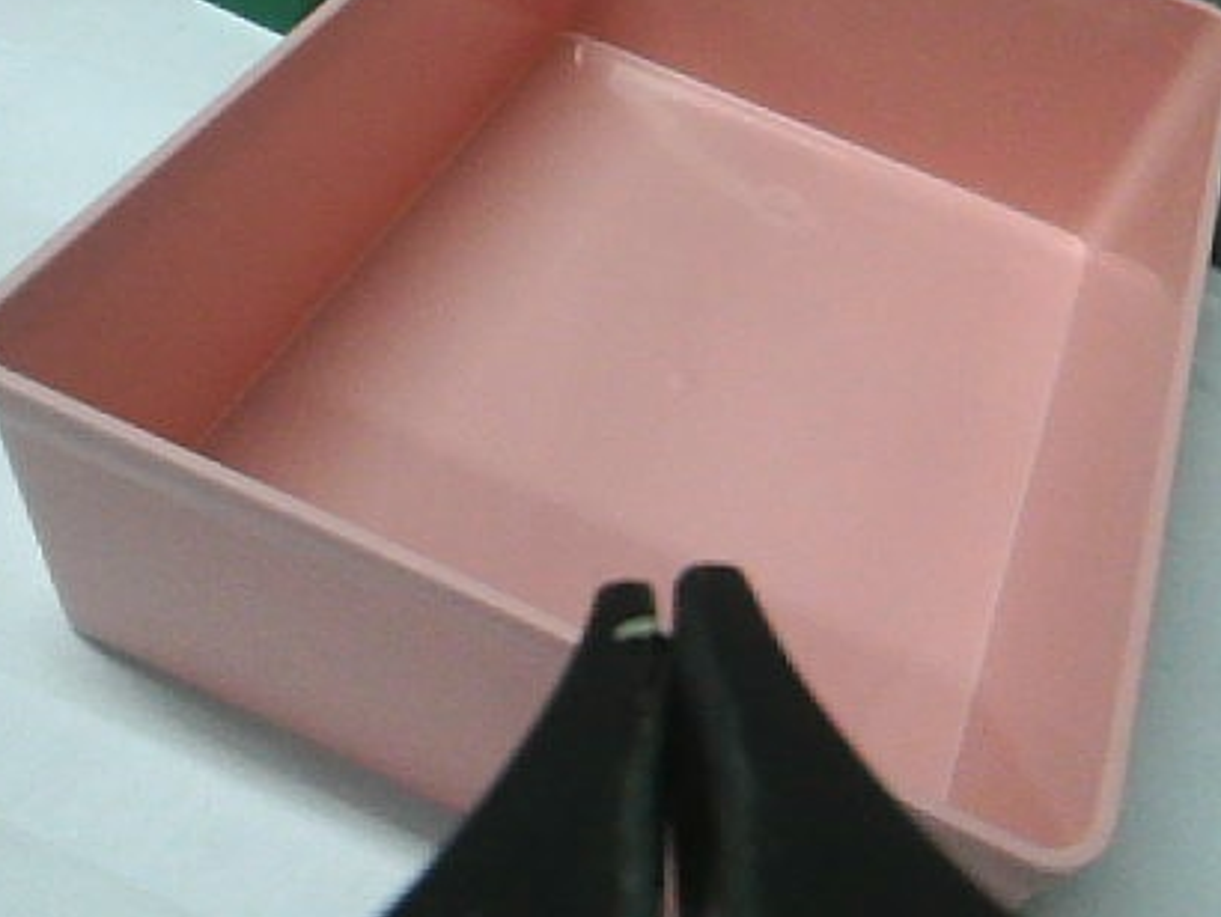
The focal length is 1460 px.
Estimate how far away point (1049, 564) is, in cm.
38.4
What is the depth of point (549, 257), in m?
0.479
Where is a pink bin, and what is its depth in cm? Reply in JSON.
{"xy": [737, 203], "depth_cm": 51.9}
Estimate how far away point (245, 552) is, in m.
0.292
